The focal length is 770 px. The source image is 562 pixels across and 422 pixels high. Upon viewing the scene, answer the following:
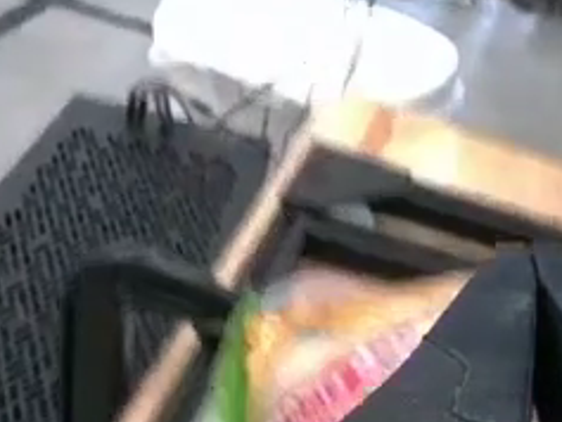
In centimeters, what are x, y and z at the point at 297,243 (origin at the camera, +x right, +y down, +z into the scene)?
(1.0, 1.5, 38.8)

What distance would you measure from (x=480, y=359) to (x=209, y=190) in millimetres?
835

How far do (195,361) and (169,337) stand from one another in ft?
0.092

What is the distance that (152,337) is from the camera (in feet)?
1.170

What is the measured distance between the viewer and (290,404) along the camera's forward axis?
202 millimetres

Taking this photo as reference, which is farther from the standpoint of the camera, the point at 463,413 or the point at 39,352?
the point at 39,352

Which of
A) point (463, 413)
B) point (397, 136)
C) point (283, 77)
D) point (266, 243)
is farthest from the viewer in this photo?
point (283, 77)

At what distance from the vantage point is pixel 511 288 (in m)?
0.087

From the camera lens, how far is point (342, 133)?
1.638ft

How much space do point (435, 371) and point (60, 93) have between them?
2097 millimetres

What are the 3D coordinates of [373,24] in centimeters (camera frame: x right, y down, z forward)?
(14.7, -29.7, 121.2)

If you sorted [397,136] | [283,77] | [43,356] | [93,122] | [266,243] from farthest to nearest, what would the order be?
[283,77] > [93,122] > [43,356] > [397,136] > [266,243]

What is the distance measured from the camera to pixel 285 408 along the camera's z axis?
7.95 inches

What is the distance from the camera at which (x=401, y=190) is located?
1.416 feet

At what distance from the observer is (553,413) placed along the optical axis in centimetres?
8.7

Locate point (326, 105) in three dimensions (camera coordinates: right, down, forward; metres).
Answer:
(0.032, -0.072, 0.526)

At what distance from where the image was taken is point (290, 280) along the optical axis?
37.3cm

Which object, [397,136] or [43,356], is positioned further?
[43,356]

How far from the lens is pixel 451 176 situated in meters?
0.479

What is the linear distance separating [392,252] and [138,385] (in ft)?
0.435

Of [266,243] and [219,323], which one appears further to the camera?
[266,243]

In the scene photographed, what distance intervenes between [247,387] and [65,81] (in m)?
2.002

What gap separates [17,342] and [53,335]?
0.086 feet
